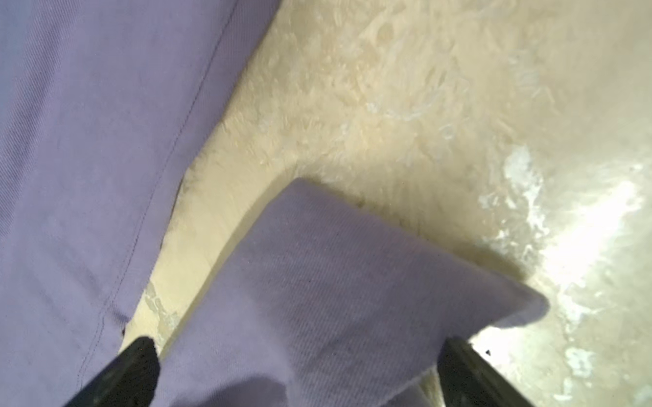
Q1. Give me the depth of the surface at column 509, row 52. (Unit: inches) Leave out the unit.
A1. 4.9

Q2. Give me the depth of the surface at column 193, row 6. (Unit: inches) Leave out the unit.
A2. 6.1

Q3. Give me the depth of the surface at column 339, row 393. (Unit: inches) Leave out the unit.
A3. 4.7

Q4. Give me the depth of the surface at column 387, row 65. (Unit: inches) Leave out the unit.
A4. 5.4

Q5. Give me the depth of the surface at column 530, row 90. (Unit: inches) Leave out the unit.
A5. 4.9

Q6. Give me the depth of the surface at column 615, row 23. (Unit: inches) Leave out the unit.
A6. 4.4

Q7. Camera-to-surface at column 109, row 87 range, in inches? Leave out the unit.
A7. 7.2

